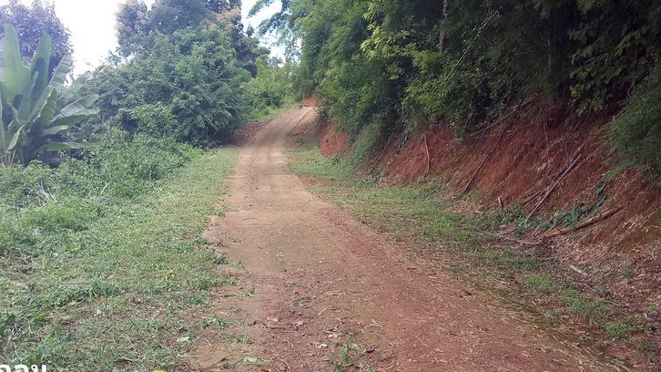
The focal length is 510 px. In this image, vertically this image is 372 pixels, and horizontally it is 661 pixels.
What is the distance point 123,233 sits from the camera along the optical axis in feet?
26.3

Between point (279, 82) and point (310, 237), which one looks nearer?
point (310, 237)

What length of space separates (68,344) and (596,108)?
7.87 meters

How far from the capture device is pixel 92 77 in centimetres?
2637

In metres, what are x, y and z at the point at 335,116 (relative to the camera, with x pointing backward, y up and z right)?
(-23.22, 3.13, 0.23)

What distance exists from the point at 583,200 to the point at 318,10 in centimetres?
1545

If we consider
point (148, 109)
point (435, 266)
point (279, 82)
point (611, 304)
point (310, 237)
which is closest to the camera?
point (611, 304)

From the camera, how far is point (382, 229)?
8926 mm

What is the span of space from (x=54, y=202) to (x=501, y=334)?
28.3 ft

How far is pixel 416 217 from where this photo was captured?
391 inches

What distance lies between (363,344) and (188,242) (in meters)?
3.95

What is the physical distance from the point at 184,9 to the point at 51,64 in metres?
9.19

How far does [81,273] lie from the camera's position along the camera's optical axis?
19.5 ft

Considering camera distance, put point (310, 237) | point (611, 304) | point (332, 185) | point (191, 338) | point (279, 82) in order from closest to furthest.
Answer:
point (191, 338) < point (611, 304) < point (310, 237) < point (332, 185) < point (279, 82)

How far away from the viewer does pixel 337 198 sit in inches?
496

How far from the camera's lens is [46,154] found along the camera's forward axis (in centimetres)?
1952

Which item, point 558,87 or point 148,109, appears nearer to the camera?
point 558,87

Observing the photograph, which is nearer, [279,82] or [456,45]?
[456,45]

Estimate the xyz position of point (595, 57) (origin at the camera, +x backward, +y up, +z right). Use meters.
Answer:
(-7.87, 1.94, 4.05)

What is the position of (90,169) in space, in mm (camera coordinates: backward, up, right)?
(-14731, 476, -6903)

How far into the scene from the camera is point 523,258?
23.4 feet

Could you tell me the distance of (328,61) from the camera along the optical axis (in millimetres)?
22117

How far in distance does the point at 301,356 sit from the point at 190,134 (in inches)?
938
